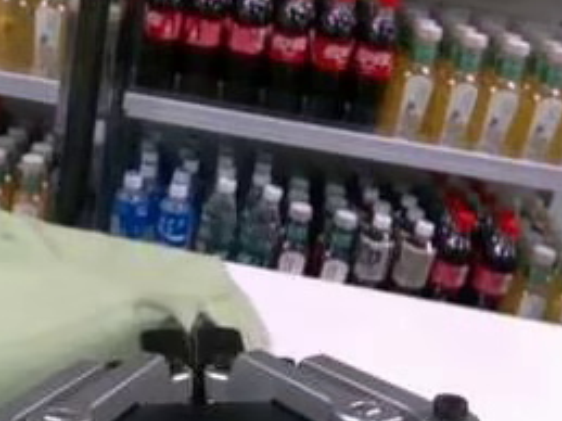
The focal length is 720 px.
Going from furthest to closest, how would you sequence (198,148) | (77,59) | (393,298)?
(198,148) → (77,59) → (393,298)

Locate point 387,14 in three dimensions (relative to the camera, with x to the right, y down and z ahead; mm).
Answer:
(169, -322, 1204)

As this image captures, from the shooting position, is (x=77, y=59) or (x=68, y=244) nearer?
(x=68, y=244)

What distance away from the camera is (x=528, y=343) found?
0.507 metres

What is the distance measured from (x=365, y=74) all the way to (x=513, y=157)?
285 millimetres

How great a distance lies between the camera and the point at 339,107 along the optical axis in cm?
125.2

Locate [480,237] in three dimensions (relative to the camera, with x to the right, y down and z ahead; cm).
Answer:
(34.2, 4.6, 132.9)

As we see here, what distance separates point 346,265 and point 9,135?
0.676 m

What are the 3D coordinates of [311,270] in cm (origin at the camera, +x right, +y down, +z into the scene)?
(4.9, 10.6, 132.6)

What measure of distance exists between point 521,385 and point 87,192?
87.1 centimetres

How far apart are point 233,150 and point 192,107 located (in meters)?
0.264

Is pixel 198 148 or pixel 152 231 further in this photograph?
pixel 198 148

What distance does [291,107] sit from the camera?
4.074 ft

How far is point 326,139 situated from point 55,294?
0.844 metres

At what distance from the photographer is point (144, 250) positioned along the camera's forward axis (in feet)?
1.598

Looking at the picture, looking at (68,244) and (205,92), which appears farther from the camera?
(205,92)

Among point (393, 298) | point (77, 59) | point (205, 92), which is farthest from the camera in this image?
point (205, 92)

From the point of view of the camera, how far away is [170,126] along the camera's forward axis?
1.449m

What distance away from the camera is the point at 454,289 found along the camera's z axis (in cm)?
132.7

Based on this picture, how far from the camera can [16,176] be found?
1250mm

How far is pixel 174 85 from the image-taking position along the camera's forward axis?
1.213m

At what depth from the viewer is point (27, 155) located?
1237 millimetres

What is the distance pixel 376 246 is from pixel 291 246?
145 millimetres
